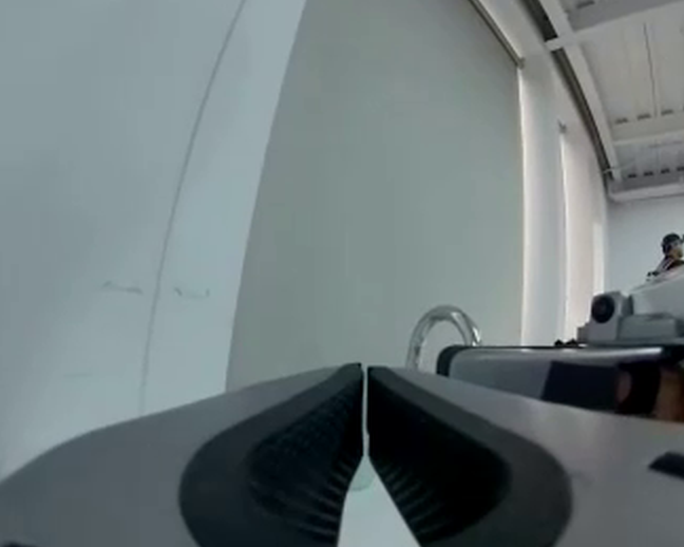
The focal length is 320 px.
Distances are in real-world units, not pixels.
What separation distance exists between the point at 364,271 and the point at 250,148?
1.421 feet

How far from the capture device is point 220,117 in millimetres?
356

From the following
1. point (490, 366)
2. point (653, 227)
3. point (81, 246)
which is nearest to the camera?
point (490, 366)

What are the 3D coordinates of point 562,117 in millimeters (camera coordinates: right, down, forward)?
(1841, -1236, 2077)

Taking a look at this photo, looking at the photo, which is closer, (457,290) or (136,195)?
(136,195)

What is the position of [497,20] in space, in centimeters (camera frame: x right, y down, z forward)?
(86.5, -138.0, 129.3)

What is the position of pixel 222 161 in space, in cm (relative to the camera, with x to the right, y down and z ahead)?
(-14.9, -13.4, 36.4)

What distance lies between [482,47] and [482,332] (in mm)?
1357

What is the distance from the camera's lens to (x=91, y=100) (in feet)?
0.860

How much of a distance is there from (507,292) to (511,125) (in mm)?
896

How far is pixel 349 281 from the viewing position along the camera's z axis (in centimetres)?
72.1

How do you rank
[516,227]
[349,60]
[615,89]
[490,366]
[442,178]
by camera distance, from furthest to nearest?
[615,89], [516,227], [442,178], [349,60], [490,366]

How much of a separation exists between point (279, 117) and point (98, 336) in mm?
488

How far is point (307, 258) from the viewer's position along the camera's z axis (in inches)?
25.29

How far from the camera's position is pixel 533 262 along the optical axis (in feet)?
4.973

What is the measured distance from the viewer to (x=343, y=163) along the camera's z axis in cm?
69.0

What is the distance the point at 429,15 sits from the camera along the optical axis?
932 mm

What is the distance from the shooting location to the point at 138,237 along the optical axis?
313 mm

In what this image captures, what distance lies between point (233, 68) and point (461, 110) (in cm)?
99.5

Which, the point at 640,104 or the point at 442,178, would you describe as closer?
the point at 442,178

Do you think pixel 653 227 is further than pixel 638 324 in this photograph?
Yes

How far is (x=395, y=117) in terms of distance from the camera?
2.653 ft

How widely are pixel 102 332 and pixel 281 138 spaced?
0.457m
